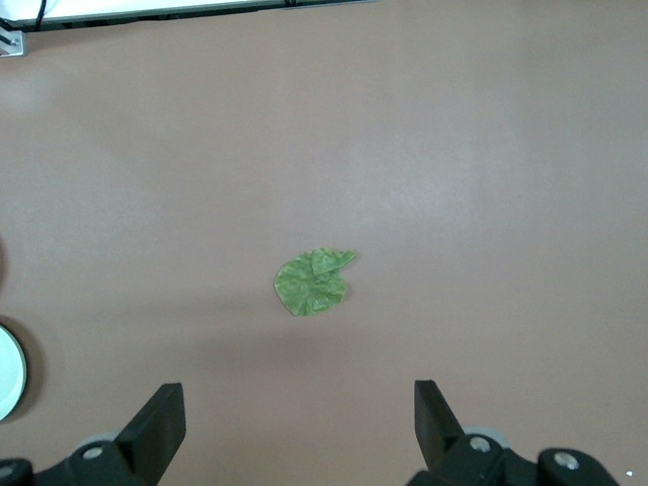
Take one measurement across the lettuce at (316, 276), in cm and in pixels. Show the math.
Physical size ≈ 10.0 cm
Endpoints: (308, 251), (327, 309)
Apparent size = √((327 − 308)² + (309 − 251)²) = 61 px
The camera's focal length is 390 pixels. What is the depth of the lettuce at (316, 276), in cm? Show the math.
Distance from the camera = focal length × physical size / apparent size = 390 × 10.0 / 61 = 63.9 cm
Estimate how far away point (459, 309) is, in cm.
63.5
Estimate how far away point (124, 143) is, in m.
0.658
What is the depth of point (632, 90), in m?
0.603
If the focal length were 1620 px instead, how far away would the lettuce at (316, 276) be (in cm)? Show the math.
Distance from the camera = focal length × physical size / apparent size = 1620 × 10.0 / 61 = 265.6 cm
